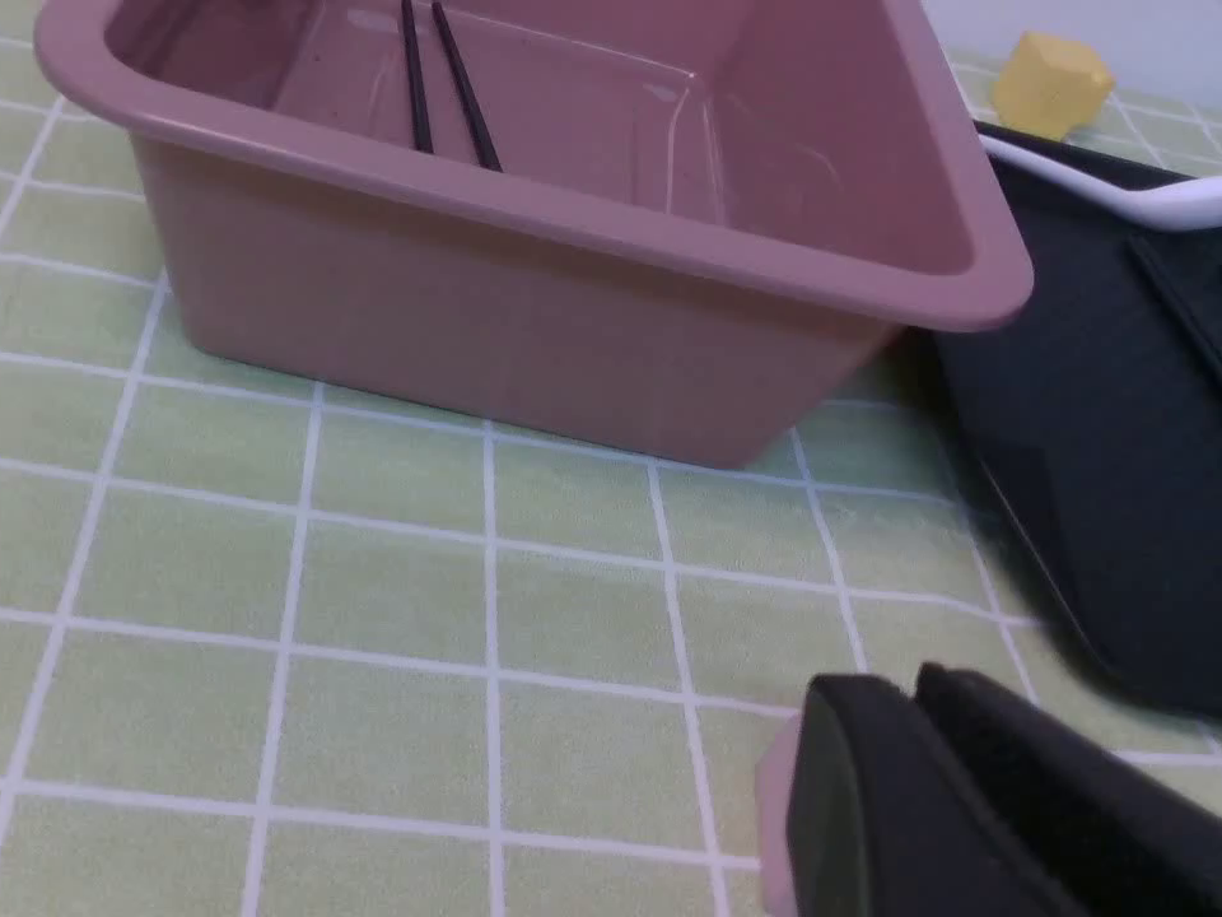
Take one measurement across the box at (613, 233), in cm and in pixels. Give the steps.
Physical size: about 20.2 cm
Endpoints: (158, 233), (1017, 233)
Size in the image = 1017 - 158 = 859 px
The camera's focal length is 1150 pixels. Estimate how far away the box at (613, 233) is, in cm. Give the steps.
Depth = focal length * physical size / size in the image = 1150 * 20.2 / 859 = 27.0 cm
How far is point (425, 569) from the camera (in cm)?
27.6
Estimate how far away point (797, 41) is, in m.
0.417
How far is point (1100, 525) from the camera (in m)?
0.342
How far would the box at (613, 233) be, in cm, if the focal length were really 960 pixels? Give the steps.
Depth = focal length * physical size / size in the image = 960 * 20.2 / 859 = 22.6 cm
